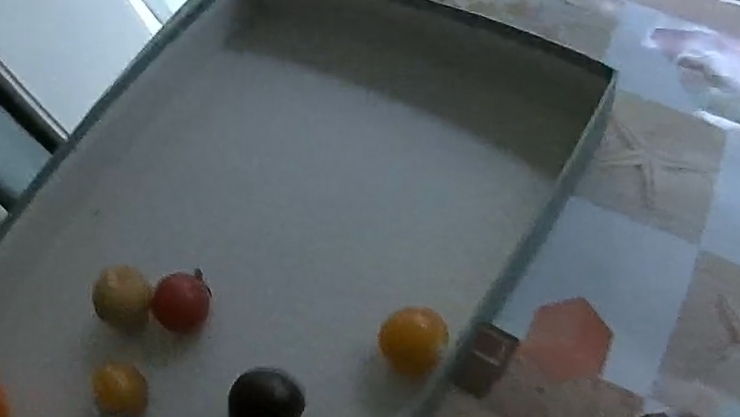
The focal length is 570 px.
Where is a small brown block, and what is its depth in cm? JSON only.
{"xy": [487, 359], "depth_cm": 19.8}
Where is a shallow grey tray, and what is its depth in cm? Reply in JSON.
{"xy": [361, 145], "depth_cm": 24.6}
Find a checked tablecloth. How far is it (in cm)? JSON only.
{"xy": [721, 275], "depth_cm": 19.1}
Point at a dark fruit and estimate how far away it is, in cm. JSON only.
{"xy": [265, 410], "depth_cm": 18.1}
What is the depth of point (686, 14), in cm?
24.9
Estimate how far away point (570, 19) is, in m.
0.260
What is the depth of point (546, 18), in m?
0.264
